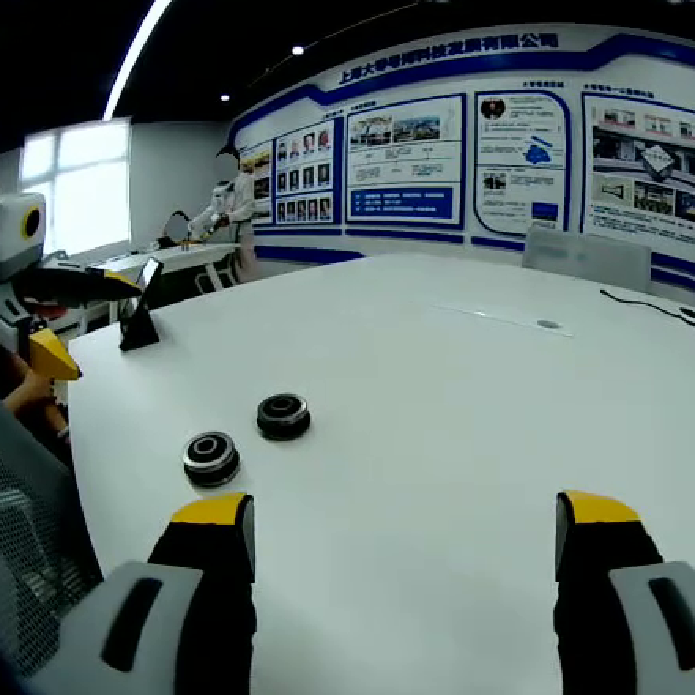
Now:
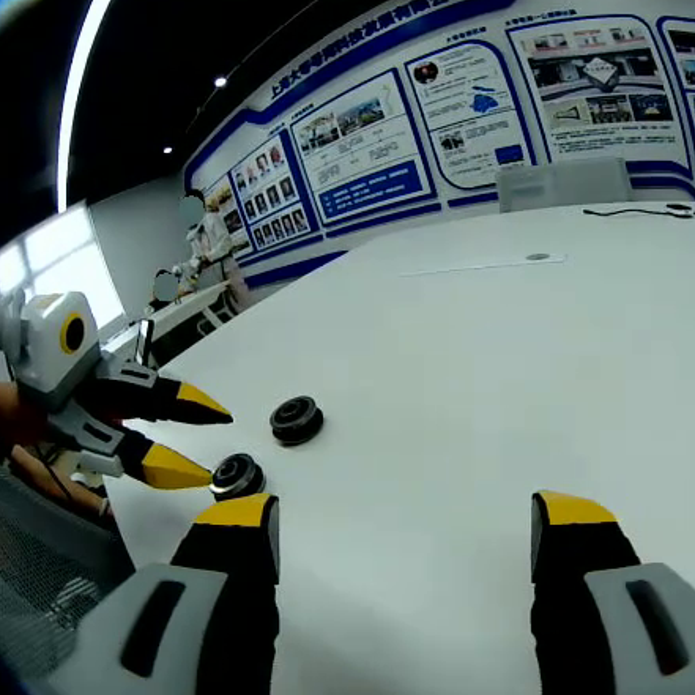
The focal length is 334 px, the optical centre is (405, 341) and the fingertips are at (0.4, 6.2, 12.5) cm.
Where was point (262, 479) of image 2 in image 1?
[238, 465]
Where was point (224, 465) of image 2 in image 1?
[202, 440]
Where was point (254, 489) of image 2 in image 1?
[229, 472]
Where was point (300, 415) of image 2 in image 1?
[290, 413]
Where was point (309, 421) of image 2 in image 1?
[297, 422]
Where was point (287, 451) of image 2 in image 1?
[268, 444]
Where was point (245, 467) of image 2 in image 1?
[223, 448]
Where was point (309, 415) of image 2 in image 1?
[299, 416]
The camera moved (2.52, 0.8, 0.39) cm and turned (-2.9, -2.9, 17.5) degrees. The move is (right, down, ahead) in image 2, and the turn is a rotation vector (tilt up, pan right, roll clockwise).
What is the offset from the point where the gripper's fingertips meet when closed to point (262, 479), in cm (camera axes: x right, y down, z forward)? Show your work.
Match in image 1: (238, 465)
Lens distortion: too large to triangulate
Depth: about 20.4 cm
Right of the camera: about -10.0 cm
Down from the camera: about 9.7 cm
From the fingertips = (right, down, depth) - fingertips = (-10.0, 9.7, 20.4) - (0.4, 6.2, 12.5) = (-10.4, 3.5, 7.9) cm
Between the fingers? no
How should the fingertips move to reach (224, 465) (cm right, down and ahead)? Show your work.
Match in image 1: (202, 440)
Lens distortion: too large to triangulate
Depth: about 20.6 cm
Right of the camera: about -13.2 cm
Down from the camera: about 9.1 cm
From the fingertips = (right, down, depth) - fingertips = (-13.2, 9.1, 20.6) - (0.4, 6.2, 12.5) = (-13.6, 2.9, 8.1) cm
Between the fingers? no
